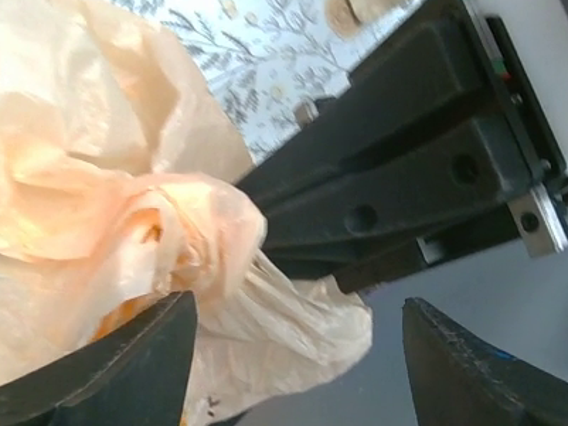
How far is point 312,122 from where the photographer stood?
167 mm

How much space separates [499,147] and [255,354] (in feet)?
0.33

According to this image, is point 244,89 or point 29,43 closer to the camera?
point 29,43

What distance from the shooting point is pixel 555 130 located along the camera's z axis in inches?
5.71

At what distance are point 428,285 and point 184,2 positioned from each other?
0.33 metres

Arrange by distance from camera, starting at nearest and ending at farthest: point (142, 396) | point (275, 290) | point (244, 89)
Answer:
point (142, 396) → point (275, 290) → point (244, 89)

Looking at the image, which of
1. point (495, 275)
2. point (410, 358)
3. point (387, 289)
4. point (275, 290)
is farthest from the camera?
point (495, 275)

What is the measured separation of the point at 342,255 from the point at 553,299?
559mm

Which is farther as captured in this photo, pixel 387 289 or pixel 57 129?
pixel 387 289

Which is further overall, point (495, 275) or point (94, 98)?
point (495, 275)

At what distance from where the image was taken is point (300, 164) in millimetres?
167

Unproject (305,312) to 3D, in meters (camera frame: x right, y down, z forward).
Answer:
(0.007, 0.031, 0.171)

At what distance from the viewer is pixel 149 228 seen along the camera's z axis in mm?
140

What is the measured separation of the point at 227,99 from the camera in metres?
0.40

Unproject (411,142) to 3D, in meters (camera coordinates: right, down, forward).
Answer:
(0.036, -0.020, 0.157)

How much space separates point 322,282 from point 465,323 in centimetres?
39.1

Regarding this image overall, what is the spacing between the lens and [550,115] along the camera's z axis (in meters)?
0.14

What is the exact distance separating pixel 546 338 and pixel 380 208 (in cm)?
59.0

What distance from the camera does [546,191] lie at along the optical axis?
0.15 m

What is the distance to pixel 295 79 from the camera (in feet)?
1.41

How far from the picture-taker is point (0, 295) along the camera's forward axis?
158 millimetres

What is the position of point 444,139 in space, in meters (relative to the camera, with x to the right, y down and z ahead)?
(0.042, -0.019, 0.144)

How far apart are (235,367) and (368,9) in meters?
0.35
